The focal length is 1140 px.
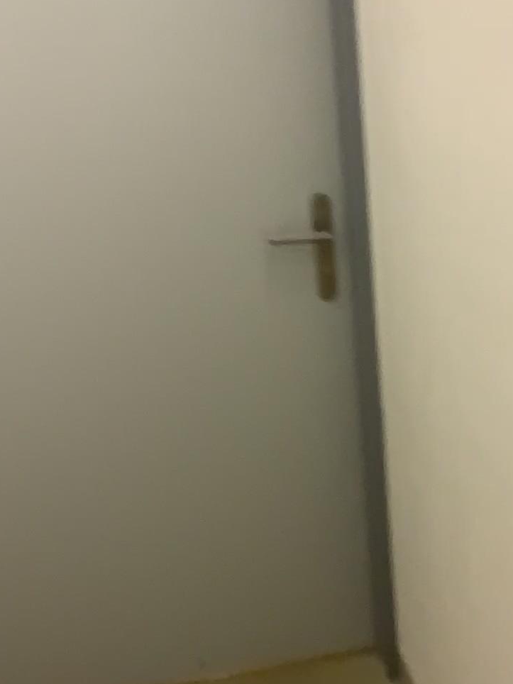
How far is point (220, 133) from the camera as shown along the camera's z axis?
2.31 meters

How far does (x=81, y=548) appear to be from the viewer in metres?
2.53

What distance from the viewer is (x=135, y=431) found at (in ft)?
8.09

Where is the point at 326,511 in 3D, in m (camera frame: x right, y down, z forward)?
(0.16, 0.38, 2.57)

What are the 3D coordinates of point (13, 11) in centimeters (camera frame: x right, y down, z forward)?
(-46, -63, 219)

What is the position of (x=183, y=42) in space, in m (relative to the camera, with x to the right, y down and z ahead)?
(-0.14, -0.59, 2.25)

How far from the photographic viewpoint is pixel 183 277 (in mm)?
2383

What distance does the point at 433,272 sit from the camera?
1.85 meters

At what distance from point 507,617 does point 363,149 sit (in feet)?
3.11

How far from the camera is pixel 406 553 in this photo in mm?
2340

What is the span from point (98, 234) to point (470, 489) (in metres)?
0.97

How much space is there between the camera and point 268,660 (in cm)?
265

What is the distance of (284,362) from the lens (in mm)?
2464

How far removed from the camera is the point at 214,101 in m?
2.29
